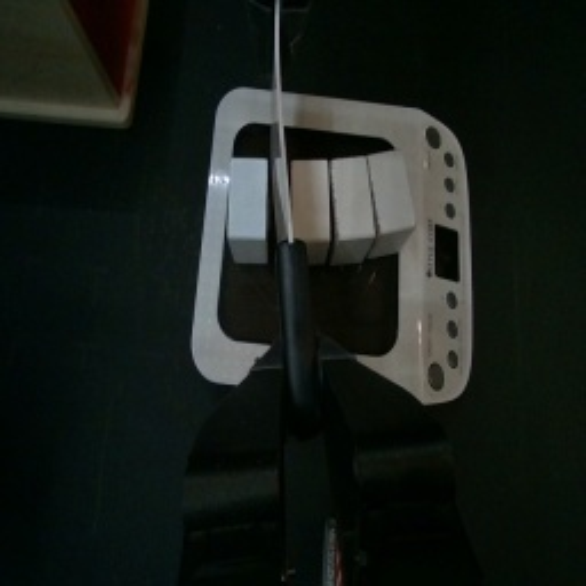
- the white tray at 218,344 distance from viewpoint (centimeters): 21
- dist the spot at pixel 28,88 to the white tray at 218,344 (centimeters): 19
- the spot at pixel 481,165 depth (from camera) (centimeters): 26
